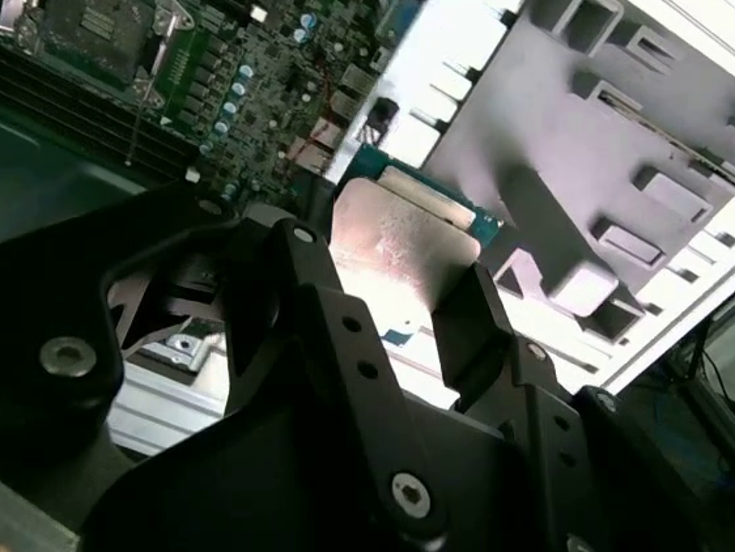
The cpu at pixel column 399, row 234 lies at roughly 14.3 centimeters from the camera.
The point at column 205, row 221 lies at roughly 10.3 centimeters from the camera.
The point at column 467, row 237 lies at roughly 14.5 centimeters from the camera.
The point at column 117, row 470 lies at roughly 6.4 centimeters from the camera.
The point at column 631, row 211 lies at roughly 39.9 centimeters from the camera.
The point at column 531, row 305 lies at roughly 45.4 centimeters from the camera.
